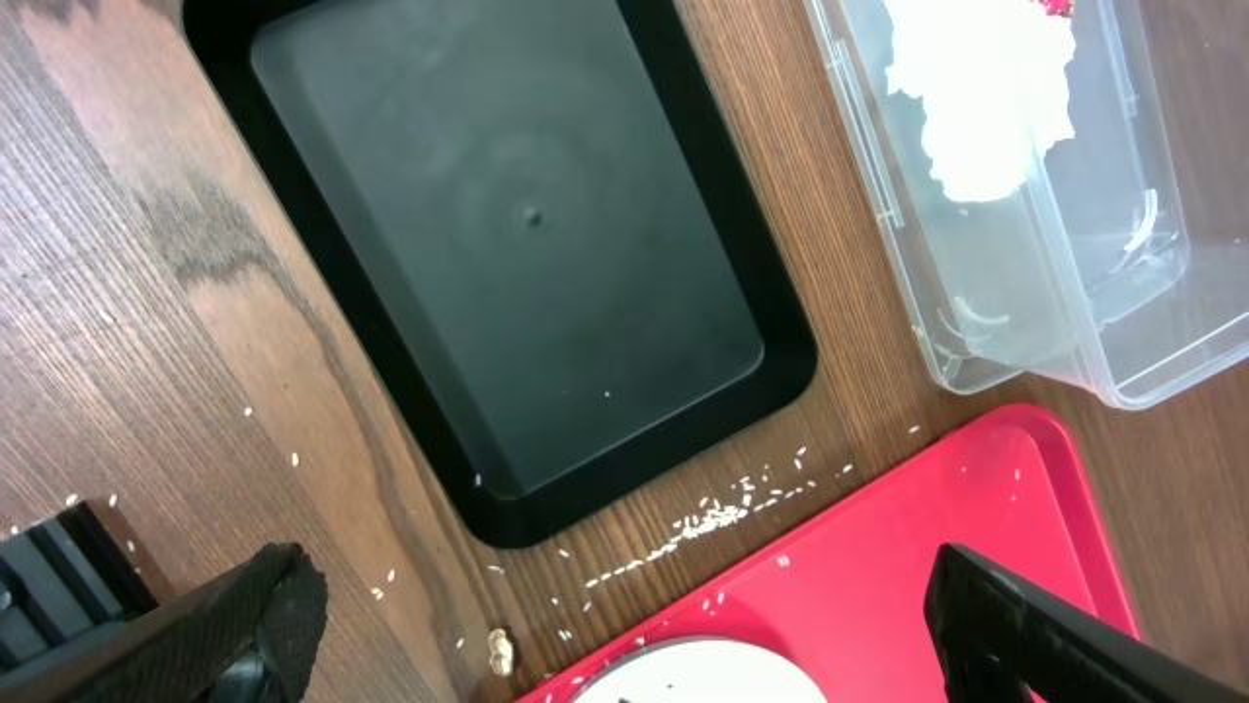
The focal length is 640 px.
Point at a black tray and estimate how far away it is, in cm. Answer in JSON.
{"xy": [488, 135], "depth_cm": 30.3}
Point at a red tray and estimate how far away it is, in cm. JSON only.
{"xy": [822, 602], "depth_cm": 37.5}
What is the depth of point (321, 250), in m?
0.289
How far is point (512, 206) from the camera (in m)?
0.308
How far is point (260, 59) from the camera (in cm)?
27.8
